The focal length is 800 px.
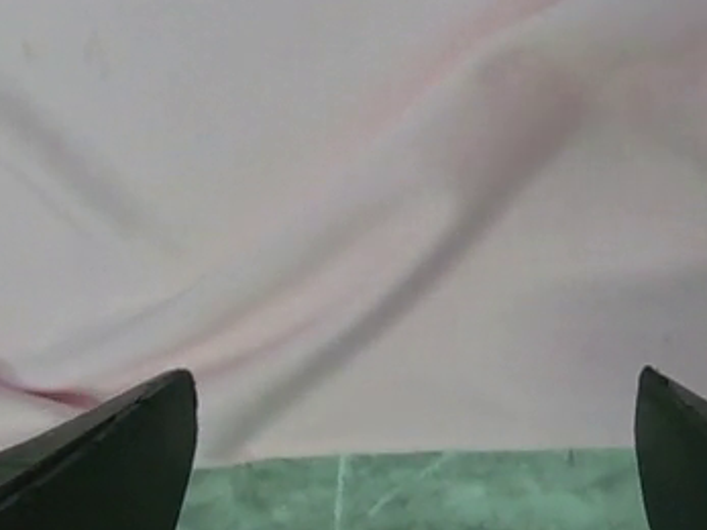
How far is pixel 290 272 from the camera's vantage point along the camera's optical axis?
271 millimetres

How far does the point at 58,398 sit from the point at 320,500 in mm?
126

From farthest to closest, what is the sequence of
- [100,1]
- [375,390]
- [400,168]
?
[100,1] → [375,390] → [400,168]

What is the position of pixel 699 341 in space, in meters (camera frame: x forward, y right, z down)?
(0.209, 0.095, 0.021)

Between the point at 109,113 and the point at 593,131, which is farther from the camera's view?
the point at 109,113

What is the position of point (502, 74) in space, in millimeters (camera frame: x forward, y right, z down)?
(222, 42, -53)

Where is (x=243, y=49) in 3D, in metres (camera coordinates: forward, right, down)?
(0.262, -0.034, -0.068)

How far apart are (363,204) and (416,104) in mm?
36

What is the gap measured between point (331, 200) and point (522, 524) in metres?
0.120

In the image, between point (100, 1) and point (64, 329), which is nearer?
point (100, 1)

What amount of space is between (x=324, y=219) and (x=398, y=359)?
5.1 cm

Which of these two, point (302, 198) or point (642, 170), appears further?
point (302, 198)

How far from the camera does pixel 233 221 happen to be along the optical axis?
27.8 cm

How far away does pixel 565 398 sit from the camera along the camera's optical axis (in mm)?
232

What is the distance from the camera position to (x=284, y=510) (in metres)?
0.295

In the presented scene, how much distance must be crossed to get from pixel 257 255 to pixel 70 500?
0.579 feet

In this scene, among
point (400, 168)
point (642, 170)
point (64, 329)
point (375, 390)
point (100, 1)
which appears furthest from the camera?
point (64, 329)

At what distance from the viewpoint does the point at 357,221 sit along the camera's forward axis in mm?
254

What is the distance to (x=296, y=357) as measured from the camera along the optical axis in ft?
0.909

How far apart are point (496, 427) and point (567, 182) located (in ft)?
0.261

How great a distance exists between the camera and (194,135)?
279 millimetres

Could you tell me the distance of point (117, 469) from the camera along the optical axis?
0.116 meters

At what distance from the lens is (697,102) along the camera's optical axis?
198 mm
